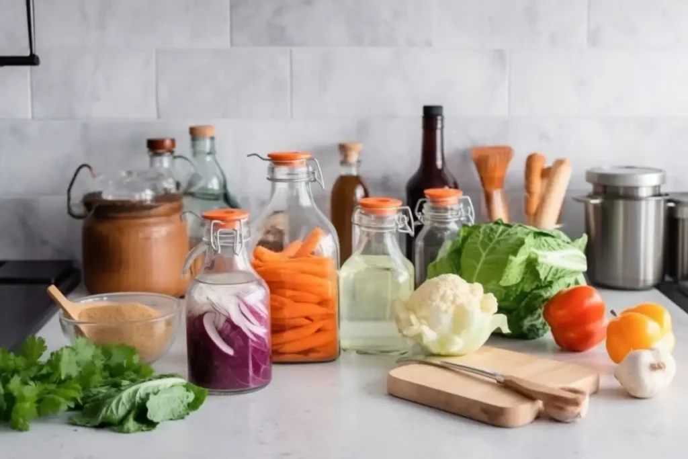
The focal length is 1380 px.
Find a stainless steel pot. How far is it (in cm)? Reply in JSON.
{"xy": [625, 226], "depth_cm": 202.1}
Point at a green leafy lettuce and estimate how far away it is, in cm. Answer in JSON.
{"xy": [516, 268], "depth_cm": 177.9}
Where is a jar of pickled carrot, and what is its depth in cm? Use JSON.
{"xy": [298, 263], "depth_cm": 169.5}
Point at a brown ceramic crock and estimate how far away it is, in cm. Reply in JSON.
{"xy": [132, 244], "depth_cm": 194.3}
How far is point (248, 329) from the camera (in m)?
1.591
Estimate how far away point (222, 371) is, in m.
1.596
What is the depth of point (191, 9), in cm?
211.7
